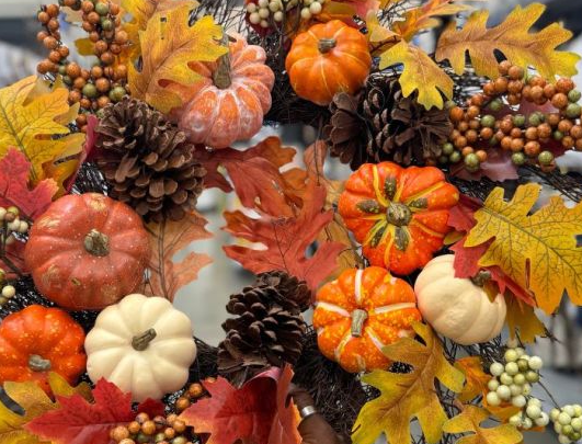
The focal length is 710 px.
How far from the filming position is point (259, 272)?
2.44ft

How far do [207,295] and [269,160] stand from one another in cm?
562

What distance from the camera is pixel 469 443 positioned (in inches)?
26.2

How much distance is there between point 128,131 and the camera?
0.67 m

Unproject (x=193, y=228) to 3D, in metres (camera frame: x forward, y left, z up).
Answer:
(0.73, 0.10, -0.01)

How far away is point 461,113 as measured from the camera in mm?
717

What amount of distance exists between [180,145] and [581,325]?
11.4 feet

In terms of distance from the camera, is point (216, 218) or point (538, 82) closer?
point (538, 82)

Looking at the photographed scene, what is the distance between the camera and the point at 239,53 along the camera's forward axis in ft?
2.51

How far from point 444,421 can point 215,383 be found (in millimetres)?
216

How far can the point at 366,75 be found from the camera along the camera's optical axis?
0.75 metres

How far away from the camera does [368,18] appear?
75cm

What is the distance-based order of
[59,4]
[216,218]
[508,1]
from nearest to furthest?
1. [59,4]
2. [508,1]
3. [216,218]

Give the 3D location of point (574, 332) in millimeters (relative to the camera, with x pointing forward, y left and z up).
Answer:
(3743, -1440, -567)

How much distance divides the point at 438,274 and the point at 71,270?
1.11 feet

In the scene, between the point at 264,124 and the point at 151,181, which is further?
the point at 264,124

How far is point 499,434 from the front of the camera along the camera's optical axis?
0.67 meters

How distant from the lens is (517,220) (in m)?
0.66

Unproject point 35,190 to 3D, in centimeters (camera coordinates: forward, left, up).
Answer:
(65, 24, 3)

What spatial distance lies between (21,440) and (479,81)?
60 cm

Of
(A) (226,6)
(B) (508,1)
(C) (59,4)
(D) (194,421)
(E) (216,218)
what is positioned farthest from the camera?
(E) (216,218)

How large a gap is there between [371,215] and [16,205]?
34 centimetres
